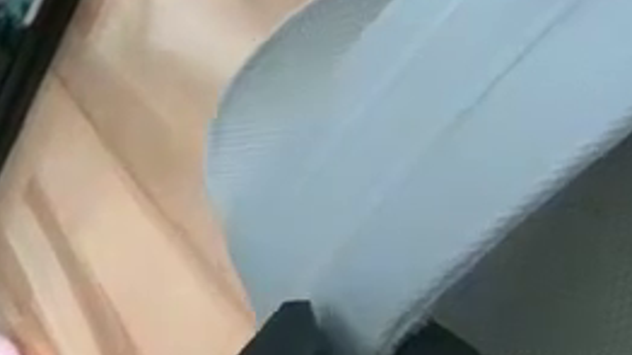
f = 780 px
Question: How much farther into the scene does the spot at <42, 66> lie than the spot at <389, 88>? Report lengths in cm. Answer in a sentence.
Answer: The additional distance from the camera to the spot at <42, 66>, beyond the spot at <389, 88>, is 38.9 centimeters.

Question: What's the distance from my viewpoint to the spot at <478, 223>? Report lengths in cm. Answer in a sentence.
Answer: The scene depth at the spot at <478, 223> is 8.9 centimeters.

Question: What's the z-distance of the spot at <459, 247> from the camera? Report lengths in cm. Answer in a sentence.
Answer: The range from the camera to the spot at <459, 247> is 8.9 centimeters.

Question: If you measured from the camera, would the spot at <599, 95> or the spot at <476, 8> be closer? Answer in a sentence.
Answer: Between the spot at <476, 8> and the spot at <599, 95>, the nearer to the camera turns out to be the spot at <599, 95>.

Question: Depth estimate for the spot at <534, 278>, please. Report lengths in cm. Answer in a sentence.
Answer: The spot at <534, 278> is at a depth of 13.6 centimeters.

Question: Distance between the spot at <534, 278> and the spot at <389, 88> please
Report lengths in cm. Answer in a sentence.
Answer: The straight-line distance between the spot at <534, 278> and the spot at <389, 88> is 4.4 centimeters.

